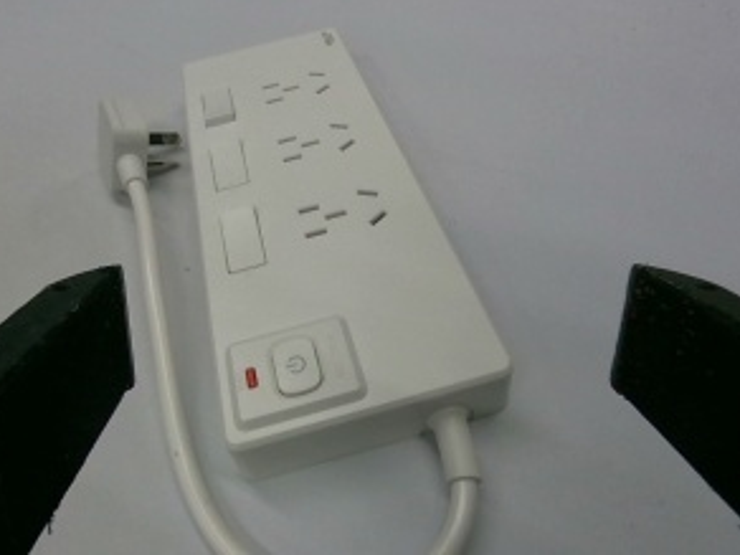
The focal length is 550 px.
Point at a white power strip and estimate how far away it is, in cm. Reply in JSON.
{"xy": [356, 345], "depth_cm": 16.7}
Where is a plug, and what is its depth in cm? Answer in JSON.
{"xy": [125, 138], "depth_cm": 24.3}
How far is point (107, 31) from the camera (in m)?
0.383
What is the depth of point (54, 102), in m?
0.331
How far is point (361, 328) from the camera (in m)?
0.171
